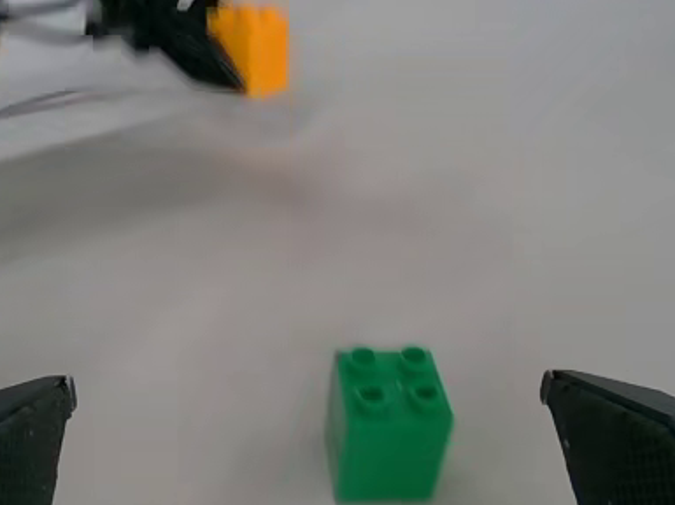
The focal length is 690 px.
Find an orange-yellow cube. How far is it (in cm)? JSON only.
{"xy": [251, 35], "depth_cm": 36.3}
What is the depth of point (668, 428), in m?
0.07
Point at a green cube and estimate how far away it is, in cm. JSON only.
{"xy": [388, 426], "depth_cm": 19.8}
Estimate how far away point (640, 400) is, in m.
0.08
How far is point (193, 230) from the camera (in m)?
0.35
